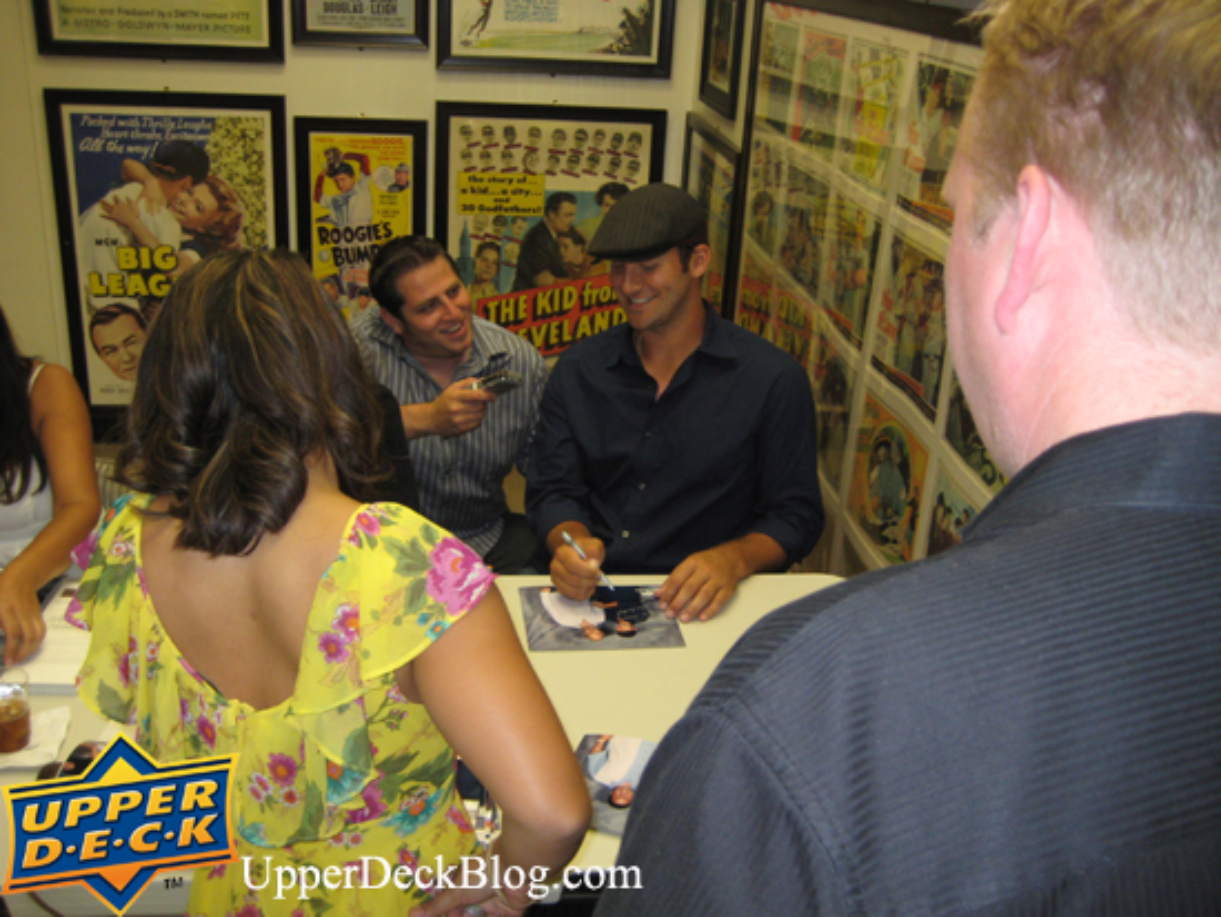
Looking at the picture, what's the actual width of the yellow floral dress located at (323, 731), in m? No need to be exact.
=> 0.5 metres
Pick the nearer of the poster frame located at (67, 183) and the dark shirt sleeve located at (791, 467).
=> the dark shirt sleeve
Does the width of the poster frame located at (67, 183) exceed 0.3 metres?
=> yes
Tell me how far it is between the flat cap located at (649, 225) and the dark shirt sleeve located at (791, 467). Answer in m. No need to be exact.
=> 0.5 metres
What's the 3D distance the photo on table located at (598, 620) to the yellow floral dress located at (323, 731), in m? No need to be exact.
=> 0.6 metres
